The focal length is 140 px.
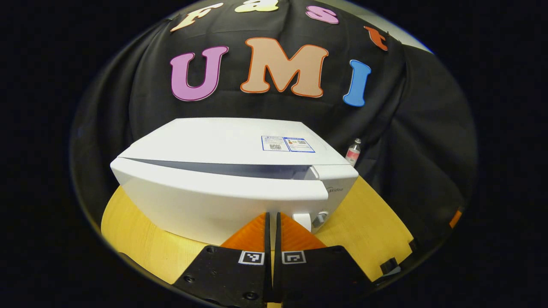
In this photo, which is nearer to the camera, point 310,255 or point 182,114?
point 310,255

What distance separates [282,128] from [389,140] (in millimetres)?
684

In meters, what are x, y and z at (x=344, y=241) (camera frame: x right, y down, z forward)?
(0.188, 0.257, 0.261)

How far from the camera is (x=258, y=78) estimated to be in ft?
1.486

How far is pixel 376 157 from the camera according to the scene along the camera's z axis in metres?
0.685

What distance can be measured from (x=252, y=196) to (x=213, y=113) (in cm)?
55.1

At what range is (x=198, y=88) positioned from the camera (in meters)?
0.461

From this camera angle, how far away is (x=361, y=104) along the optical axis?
0.522 m

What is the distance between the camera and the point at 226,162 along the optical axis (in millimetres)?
155

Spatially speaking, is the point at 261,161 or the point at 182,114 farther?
the point at 182,114

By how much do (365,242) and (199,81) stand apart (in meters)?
0.891

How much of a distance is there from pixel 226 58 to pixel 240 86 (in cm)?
16.2

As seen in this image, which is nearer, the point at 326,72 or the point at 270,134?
the point at 270,134

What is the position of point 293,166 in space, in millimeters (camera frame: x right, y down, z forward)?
(24, 14, 169)

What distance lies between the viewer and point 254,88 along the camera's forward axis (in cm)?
47.9

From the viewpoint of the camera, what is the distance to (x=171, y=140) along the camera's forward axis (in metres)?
0.189

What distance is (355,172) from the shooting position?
0.556 feet
